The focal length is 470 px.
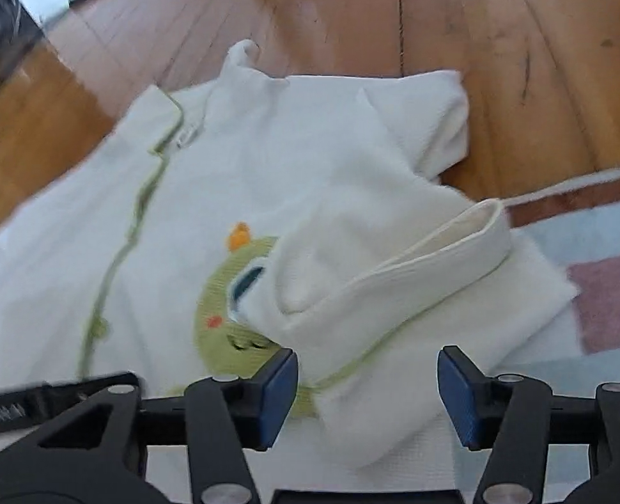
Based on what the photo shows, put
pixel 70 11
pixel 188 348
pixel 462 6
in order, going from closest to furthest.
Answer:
pixel 188 348 < pixel 462 6 < pixel 70 11

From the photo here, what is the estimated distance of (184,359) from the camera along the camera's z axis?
291mm

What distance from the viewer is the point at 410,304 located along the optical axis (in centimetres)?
22.3

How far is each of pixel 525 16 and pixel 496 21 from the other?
0.096 ft

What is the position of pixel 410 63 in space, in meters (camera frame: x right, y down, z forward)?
(0.087, -0.168, 0.391)

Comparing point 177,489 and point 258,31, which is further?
point 258,31

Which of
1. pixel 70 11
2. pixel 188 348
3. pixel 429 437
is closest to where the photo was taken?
pixel 429 437

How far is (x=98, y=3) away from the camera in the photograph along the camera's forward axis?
3.856 feet

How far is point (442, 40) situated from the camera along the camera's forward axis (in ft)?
1.30

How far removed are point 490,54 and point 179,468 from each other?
393mm

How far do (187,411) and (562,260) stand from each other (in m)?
0.22

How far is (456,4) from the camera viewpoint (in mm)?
427

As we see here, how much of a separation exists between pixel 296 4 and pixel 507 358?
52.3 centimetres

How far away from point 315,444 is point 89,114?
1.955 ft

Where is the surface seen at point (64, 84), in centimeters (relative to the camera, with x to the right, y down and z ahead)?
(-48.2, -31.8, 78.7)

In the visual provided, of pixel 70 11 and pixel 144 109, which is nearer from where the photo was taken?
pixel 144 109

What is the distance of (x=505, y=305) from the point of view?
8.83 inches

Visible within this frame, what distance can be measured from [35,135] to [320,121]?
23.37 inches

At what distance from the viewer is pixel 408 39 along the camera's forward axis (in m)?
0.41

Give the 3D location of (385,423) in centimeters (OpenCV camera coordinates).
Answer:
(3.5, 8.3, 21.6)

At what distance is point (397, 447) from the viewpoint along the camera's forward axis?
0.21 m

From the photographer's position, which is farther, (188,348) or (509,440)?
(188,348)

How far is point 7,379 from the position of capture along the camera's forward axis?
1.193 feet
